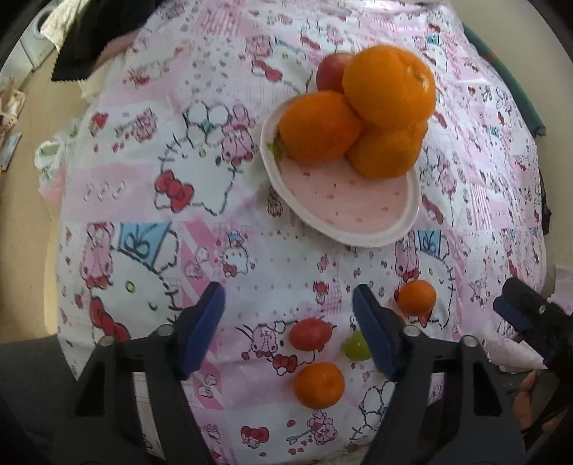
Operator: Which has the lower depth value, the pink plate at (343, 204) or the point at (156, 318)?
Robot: point at (156, 318)
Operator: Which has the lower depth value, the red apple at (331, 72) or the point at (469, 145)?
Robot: red apple at (331, 72)
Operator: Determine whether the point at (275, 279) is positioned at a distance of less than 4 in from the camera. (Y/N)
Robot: N.
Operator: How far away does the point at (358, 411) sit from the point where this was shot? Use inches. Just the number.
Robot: 6.5
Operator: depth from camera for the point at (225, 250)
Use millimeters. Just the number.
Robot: 176
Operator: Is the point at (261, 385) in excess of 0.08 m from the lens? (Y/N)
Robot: Y.
